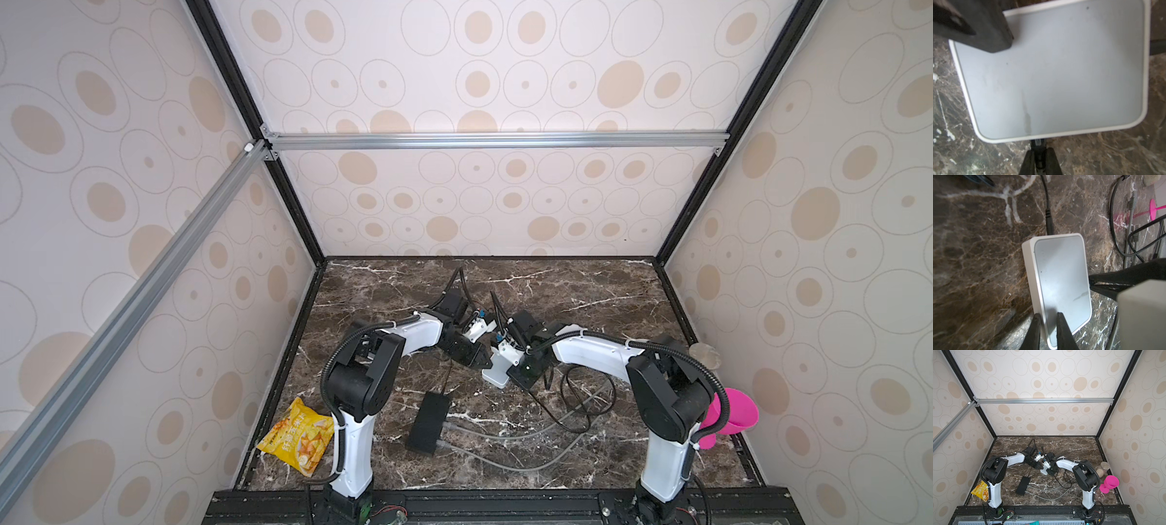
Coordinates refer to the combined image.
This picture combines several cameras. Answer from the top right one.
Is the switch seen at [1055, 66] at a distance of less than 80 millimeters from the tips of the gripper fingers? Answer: Yep
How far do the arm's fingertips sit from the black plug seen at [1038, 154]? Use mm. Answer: 5 millimeters
